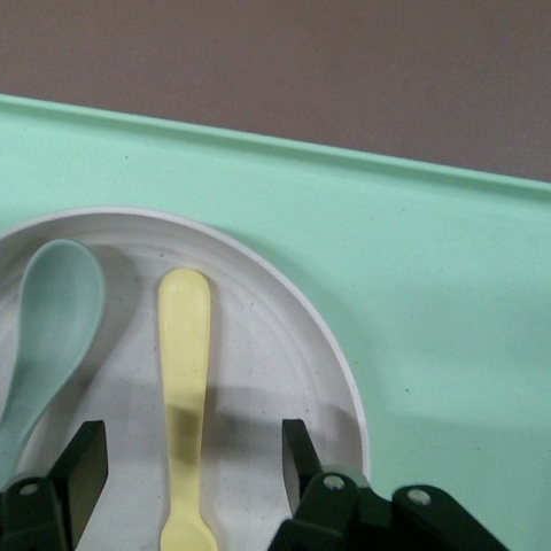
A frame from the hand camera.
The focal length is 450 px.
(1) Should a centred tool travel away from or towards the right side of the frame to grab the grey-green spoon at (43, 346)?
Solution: away from
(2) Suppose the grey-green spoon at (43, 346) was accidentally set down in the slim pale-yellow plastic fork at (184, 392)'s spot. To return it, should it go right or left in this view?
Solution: left
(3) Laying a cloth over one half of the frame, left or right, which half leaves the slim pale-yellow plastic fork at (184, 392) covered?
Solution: left
